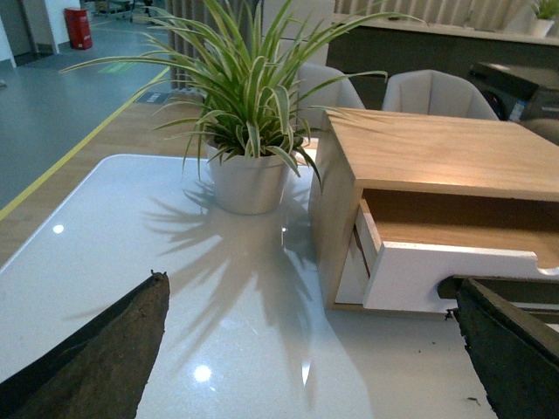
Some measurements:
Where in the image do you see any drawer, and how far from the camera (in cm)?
(437, 271), 31.2 centimetres
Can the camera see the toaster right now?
No
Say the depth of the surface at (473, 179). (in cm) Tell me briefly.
The camera is 39.6 centimetres from the surface at (473, 179).
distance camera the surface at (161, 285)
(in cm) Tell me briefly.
It's 9.3 centimetres away.
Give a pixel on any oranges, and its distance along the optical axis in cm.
I can't spot any oranges.
